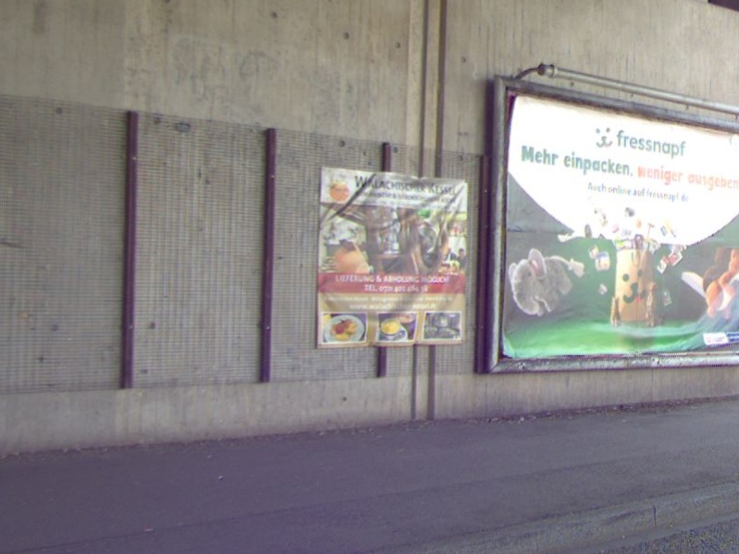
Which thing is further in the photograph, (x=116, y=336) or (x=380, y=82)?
(x=380, y=82)

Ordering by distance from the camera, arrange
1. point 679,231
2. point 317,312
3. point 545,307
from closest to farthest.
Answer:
point 317,312 → point 545,307 → point 679,231

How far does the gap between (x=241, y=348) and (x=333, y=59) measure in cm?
247

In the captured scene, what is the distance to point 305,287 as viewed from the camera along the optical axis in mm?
8649

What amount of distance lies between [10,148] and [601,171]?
5.37 metres

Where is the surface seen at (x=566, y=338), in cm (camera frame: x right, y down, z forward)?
(197, 60, 981)

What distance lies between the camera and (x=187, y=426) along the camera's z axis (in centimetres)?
819

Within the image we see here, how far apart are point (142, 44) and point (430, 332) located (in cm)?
333

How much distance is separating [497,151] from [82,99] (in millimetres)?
3573

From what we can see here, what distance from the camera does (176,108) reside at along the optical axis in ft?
26.7

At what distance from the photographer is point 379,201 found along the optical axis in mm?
8914

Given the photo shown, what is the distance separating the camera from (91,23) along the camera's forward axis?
7.85 m

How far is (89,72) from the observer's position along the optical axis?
25.8 ft

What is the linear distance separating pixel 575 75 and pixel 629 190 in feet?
5.30

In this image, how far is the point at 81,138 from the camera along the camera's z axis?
7.82 m

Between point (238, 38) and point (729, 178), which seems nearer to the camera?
point (238, 38)

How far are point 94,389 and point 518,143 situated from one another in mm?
4263

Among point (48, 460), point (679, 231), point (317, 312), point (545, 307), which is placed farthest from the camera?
point (679, 231)

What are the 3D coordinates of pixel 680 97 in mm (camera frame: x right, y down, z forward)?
(3144, -1776, 9717)

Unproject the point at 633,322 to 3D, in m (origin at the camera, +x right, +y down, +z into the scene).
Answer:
(2.78, 0.47, 10.18)

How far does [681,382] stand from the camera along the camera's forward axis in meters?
10.7

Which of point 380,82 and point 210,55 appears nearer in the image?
point 210,55

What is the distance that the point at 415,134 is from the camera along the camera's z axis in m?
9.14
